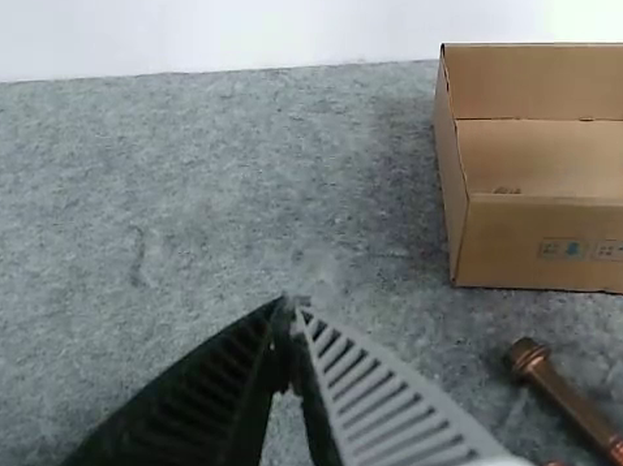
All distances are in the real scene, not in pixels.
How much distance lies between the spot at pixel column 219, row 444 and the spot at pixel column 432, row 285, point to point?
194 mm
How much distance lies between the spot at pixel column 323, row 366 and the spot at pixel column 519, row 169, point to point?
254 mm
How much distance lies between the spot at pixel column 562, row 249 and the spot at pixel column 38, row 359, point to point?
224 mm
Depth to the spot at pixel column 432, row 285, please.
269 mm
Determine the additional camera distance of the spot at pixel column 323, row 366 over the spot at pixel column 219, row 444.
21 mm
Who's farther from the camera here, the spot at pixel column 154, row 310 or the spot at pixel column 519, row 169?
the spot at pixel column 519, row 169
